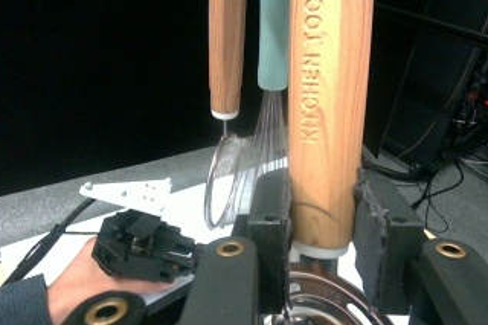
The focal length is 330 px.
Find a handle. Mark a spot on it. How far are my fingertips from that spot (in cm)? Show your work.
Where the fingertips would meet: pixel (313, 202), depth ~ 11.2 cm
Handle: pixel (330, 23), depth ~ 8.5 cm
Forward = object depth - fingertip depth = 8.5 - 11.2 = -2.7 cm
Right of the fingertips ~ 0.2 cm
Down from the fingertips ~ -4.7 cm
Total distance = sqrt(forward**2 + right**2 + down**2) = sqrt((-2.7)**2 + 0.2**2 + (-4.7)**2) = 5.4 cm
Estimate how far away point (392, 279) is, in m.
0.078
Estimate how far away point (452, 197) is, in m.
1.649
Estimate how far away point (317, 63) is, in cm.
8.8
